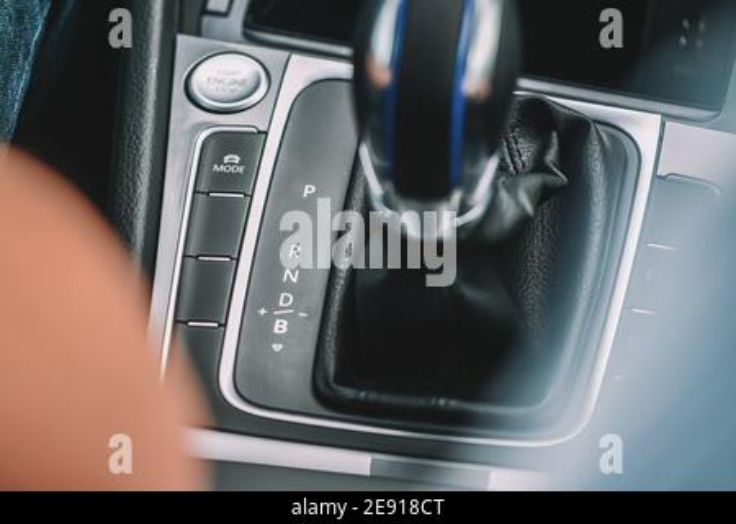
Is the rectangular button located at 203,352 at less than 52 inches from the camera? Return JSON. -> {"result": true}
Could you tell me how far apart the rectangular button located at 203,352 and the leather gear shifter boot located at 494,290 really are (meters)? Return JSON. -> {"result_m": 0.111}
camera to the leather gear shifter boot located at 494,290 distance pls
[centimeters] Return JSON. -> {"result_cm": 64.6}
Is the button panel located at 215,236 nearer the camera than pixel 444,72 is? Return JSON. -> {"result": false}
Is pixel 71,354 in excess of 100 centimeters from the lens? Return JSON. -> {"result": false}
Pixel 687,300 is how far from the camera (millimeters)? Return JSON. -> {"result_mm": 691}
